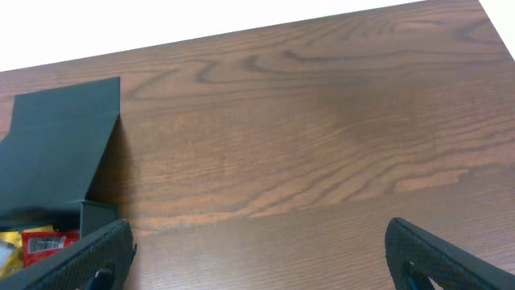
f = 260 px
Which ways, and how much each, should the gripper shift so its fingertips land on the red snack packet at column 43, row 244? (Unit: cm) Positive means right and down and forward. (-29.0, 20.1, 19.1)
